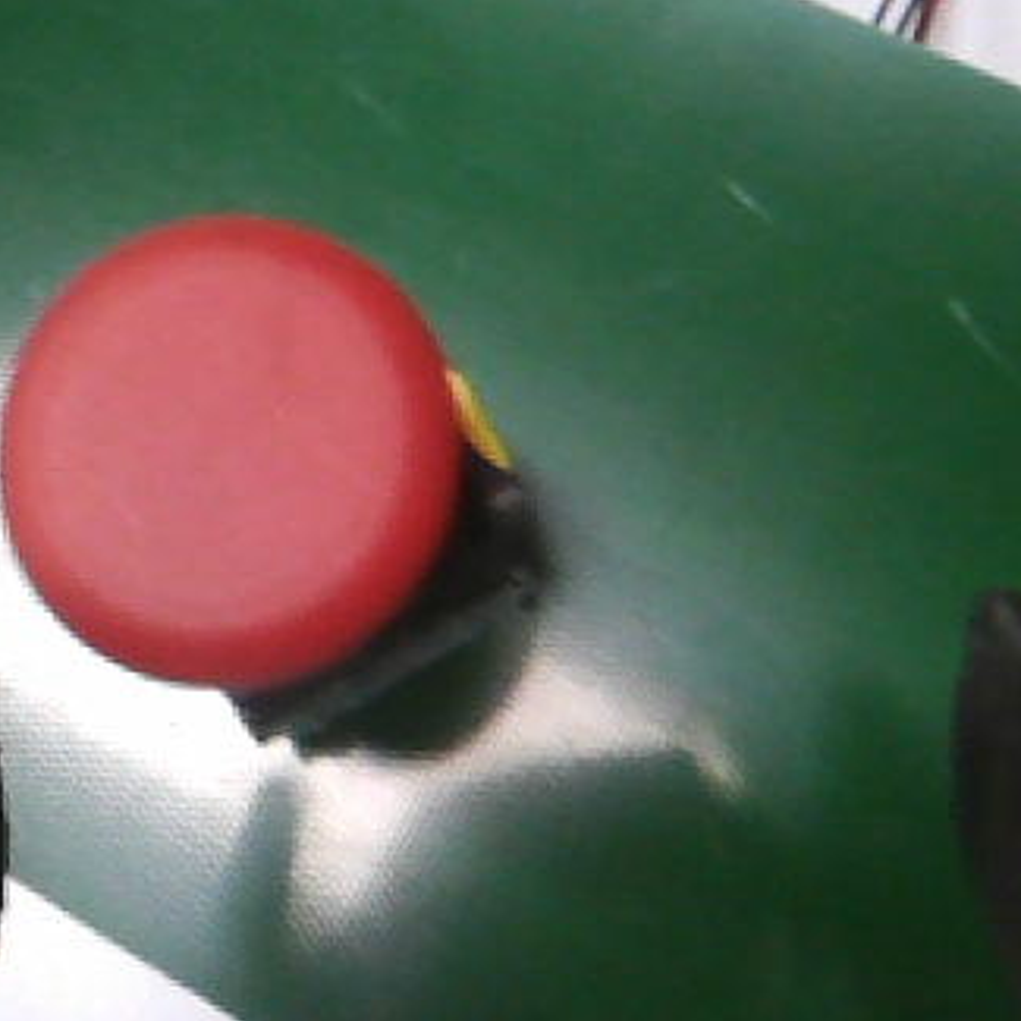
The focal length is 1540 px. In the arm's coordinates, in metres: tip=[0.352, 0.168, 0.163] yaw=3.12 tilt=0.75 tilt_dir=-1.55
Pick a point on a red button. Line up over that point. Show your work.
Red button: pixel (230, 422)
Spot straight below the gripper: (524, 810)
Gap right in the image ~ -0.018 m
Gap up in the image ~ 0.022 m
Image right, in the arm's axes = (cos(yaw), sin(yaw)) = (cos(3.12), sin(3.12)) = (-1.000, 0.022)
Image up, in the arm's axes = (-sin(yaw), cos(yaw)) = (-0.022, -1.000)
Move = gap right * image right + gap up * image up = -0.018 * (-1.000, 0.022) + 0.022 * (-0.022, -1.000) = (0.018, -0.022) m
Goal = tip + move = (0.352, 0.168) + (0.018, -0.022) = (0.370, 0.146) m
Distance to move = sqrt(0.018**2 + (-0.022)**2) = 0.028 m
Lined up to begin with (within 0.02 m)? 0.028 >= 0.02, so no
